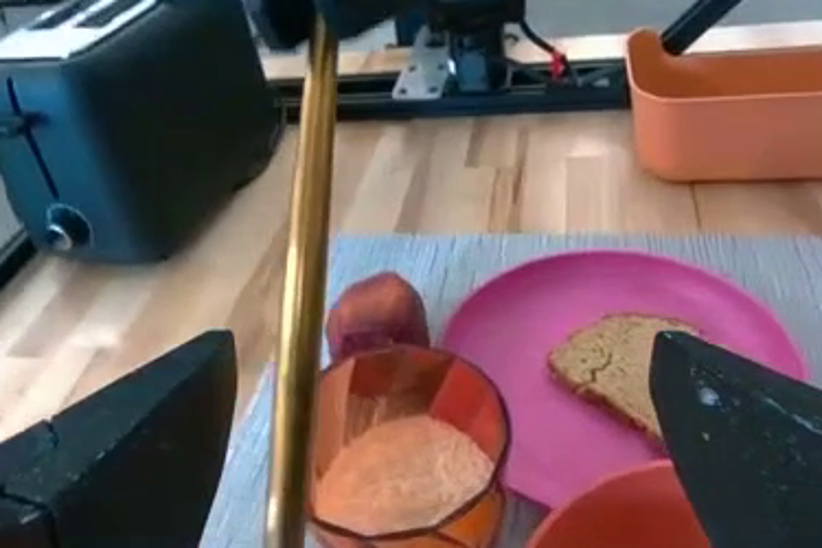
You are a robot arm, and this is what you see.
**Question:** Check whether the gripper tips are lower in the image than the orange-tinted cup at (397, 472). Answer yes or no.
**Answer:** No.

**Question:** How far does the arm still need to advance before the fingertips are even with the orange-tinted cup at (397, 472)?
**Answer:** 5.7 in forward.

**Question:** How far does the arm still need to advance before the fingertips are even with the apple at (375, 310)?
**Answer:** 10.5 in forward.

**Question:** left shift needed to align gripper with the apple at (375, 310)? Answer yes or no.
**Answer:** yes

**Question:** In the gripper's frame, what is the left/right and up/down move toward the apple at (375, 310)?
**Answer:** 0.6 in left, 4.8 in down.

